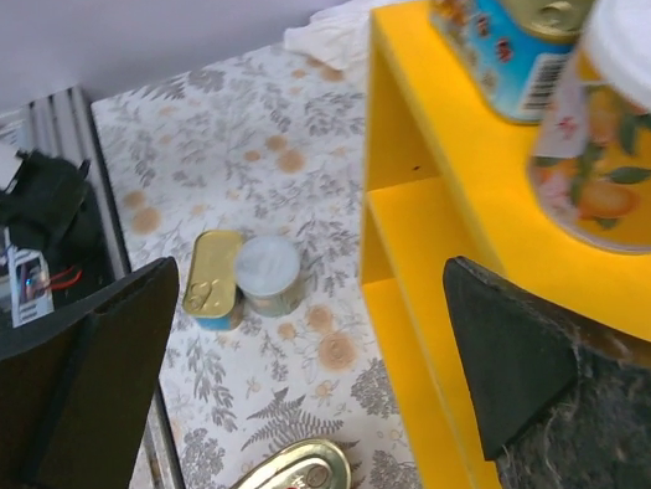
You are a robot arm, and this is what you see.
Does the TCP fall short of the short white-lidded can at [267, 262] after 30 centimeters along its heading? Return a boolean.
False

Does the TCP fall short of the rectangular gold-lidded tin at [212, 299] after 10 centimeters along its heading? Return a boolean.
True

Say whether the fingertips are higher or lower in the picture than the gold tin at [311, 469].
Higher.

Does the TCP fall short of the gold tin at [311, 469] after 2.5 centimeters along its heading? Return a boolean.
False

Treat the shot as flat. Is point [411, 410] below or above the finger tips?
Below.

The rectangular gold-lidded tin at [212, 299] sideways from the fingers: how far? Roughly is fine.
Left 10 centimeters.

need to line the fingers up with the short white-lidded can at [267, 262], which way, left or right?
Left.

